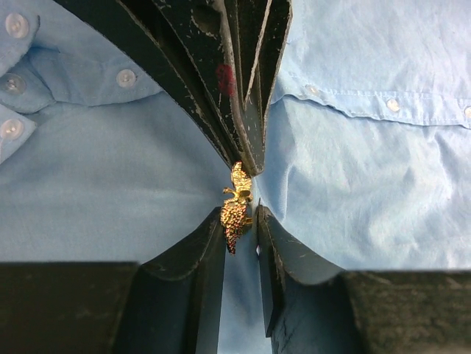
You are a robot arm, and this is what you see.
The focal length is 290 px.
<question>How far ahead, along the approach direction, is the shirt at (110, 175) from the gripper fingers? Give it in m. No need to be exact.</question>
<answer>0.03 m.</answer>
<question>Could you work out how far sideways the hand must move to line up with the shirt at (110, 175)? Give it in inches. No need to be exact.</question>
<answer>3 in left.</answer>
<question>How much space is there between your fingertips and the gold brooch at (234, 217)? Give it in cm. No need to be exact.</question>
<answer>2 cm.</answer>
